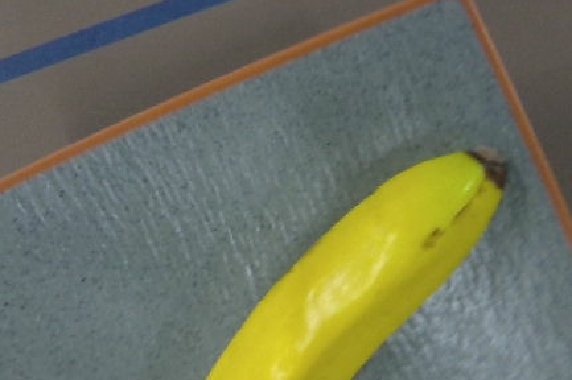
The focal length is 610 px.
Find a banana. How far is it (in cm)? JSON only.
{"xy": [369, 272], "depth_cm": 19.6}
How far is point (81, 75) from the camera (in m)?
0.274
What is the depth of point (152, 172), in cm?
21.6
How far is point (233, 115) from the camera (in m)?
0.214
